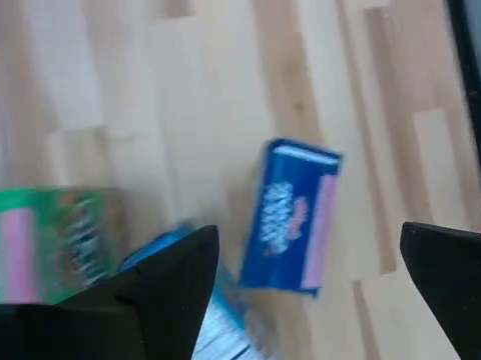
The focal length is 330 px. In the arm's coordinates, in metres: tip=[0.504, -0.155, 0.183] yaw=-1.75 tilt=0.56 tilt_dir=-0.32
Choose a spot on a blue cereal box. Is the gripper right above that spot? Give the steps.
Blue cereal box: at (292, 219)
Where the gripper would land: (292, 242)
Offset right in the picture ≈ 0.000 m
Offset up in the picture ≈ 0.011 m
Picture right, in the arm's axes = (cos(yaw), sin(yaw)) = (cos(-1.75), sin(-1.75)) = (-0.178, -0.984)
Picture up, in the arm's axes = (-sin(yaw), cos(yaw)) = (0.984, -0.178)
Move = offset right * picture right + offset up * picture up = 0.000 * (-0.178, -0.984) + 0.011 * (0.984, -0.178) = (0.011, -0.002) m
New position = tip + move = (0.504, -0.155) + (0.011, -0.002) = (0.515, -0.157) m
Length of the move = sqrt(0.011^2 + (-0.002)^2) = 0.011 m
Lined up (within 0.02 m)? 0.011 < 0.02, so yes
